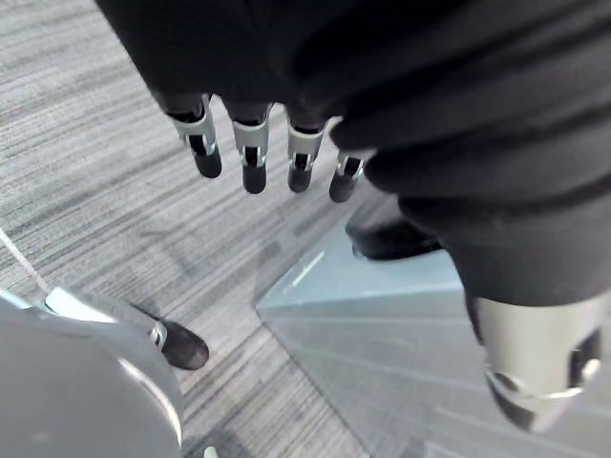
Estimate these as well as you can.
Depth reading at the spot at [4, 322]? Give it in centimetres. 13.4
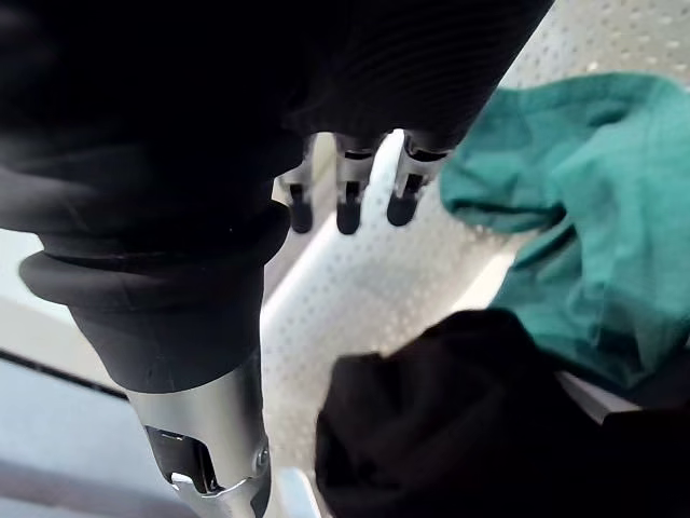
Depth reading at the spot at [187, 409]? Give it in centimetres. 7.1
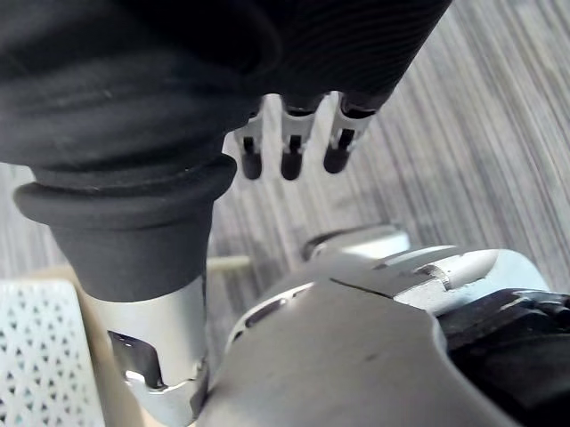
Depth reading at the spot at [413, 34]? Give it in centimetres. 6.4
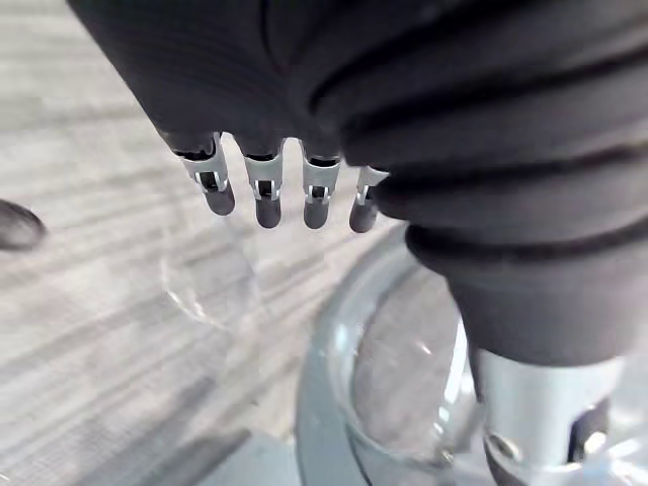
Depth reading at the spot at [269, 186]? Give it in centimetres. 17.4
